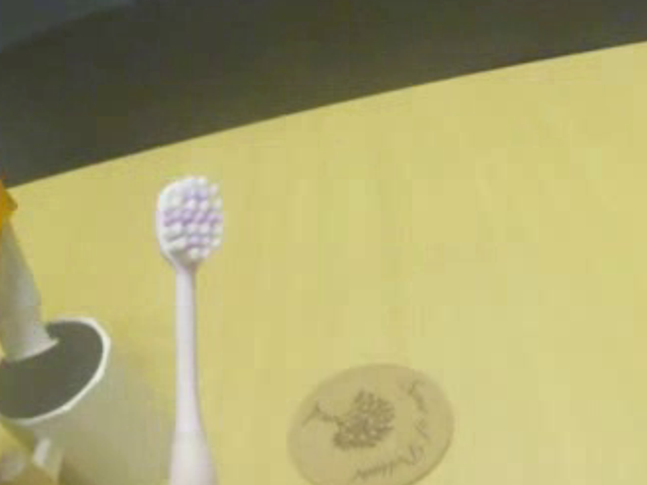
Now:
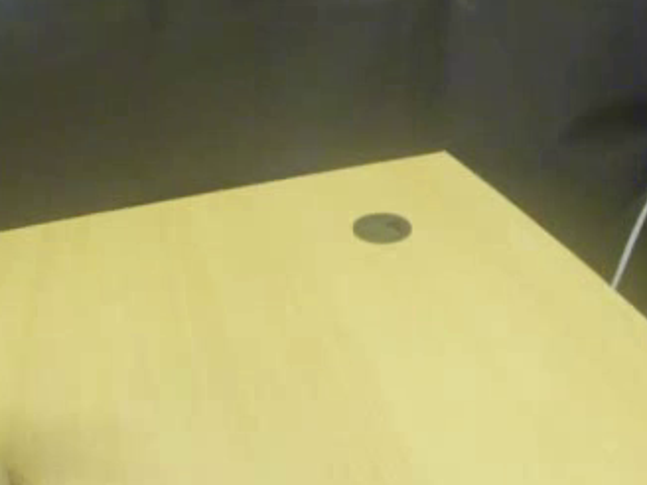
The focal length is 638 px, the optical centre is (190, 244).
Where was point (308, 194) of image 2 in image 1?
[644, 63]
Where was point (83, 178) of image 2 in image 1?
[409, 54]
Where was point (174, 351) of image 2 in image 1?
[557, 228]
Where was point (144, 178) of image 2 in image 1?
[473, 53]
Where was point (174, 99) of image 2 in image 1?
out of view
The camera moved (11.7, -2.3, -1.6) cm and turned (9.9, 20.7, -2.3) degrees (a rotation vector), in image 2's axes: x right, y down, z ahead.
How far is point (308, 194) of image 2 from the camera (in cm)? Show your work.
In image 1: (644, 63)
Lens distortion: too large to triangulate
Estimated depth ≈ 69.3 cm
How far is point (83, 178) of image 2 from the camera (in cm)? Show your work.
In image 1: (409, 54)
Lens distortion: too large to triangulate
Estimated depth ≈ 70.6 cm
